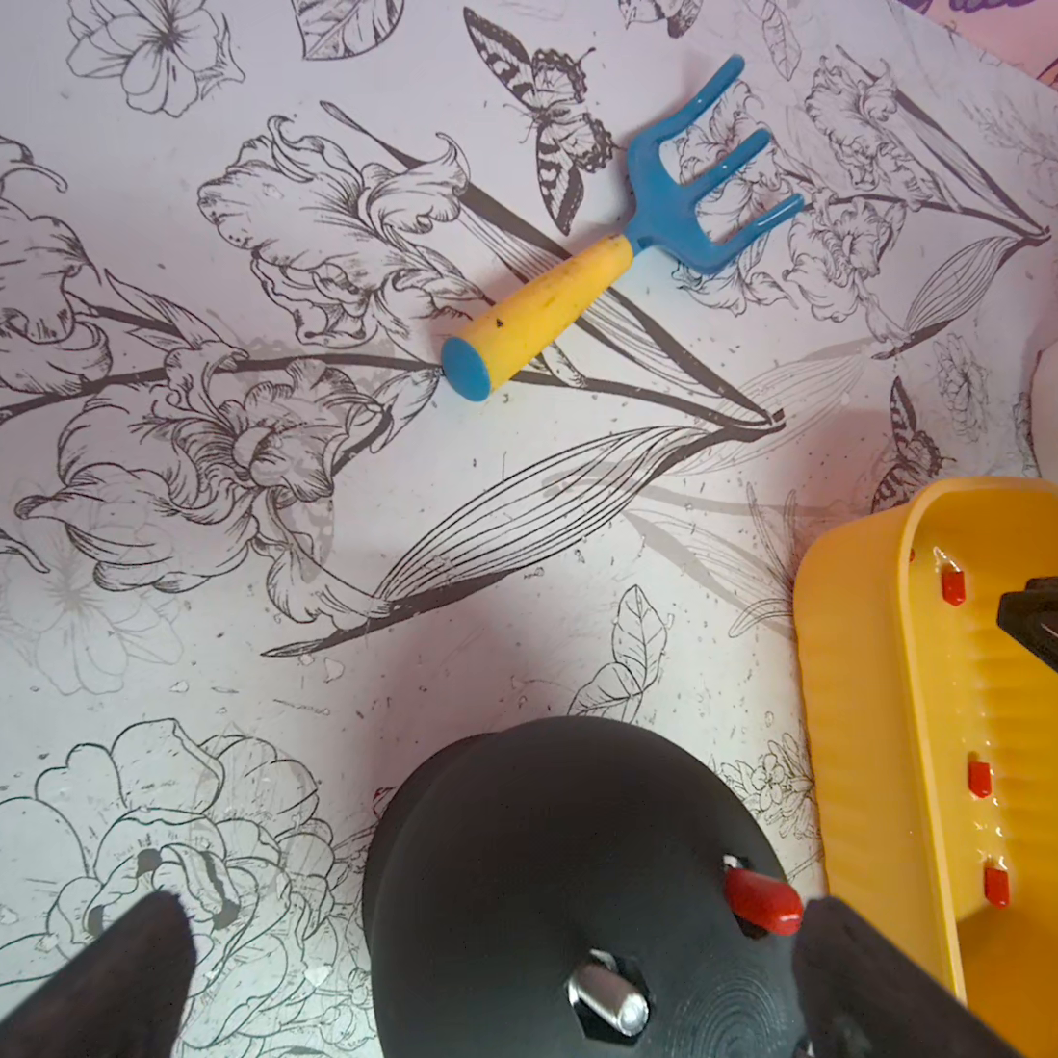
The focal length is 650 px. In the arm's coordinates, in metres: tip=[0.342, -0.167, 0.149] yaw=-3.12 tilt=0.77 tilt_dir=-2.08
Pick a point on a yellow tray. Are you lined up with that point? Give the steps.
Yellow tray: at (910, 844)
Where the gripper would land if lowered vertically: (319, 797)
Offset right in the image ≈ 0.222 m
Offset up in the image ≈ -0.026 m
Image right, in the arm's axes = (cos(yaw), sin(yaw)) = (cos(-3.12), sin(-3.12)) = (-1.000, -0.022)
Image up, in the arm's axes = (-sin(yaw), cos(yaw)) = (0.022, -1.000)
Move = offset right × image right + offset up × image up = 0.222 × (-1.000, -0.022) + (-0.026) × (0.022, -1.000) = (-0.223, 0.021) m
Goal = tip + move = (0.342, -0.167) + (-0.223, 0.021) = (0.119, -0.146) m
Distance to move = √((-0.223)² + 0.021²) = 0.224 m
Lined up (within 0.02 m)? 0.224 ≥ 0.02, so no
